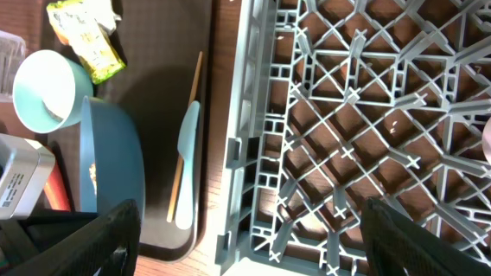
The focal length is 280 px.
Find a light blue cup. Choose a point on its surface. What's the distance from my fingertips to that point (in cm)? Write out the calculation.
Where the fingertips would meet: pixel (251, 222), depth ≈ 9.5 cm
Light blue cup: pixel (52, 80), depth ≈ 43.7 cm
Forward = object depth - fingertip depth = 43.7 - 9.5 = 34.2 cm
Right of the fingertips ≈ -31.4 cm
Down from the fingertips ≈ -9.6 cm
Straight-line distance = √(forward² + right² + down²) = √(34.2² + (-31.4)² + (-9.6)²) = 47.4 cm
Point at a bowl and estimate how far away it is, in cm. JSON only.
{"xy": [110, 141], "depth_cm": 26.0}
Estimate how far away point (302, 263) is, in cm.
33.7
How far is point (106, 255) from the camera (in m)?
0.079
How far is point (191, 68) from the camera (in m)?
0.388
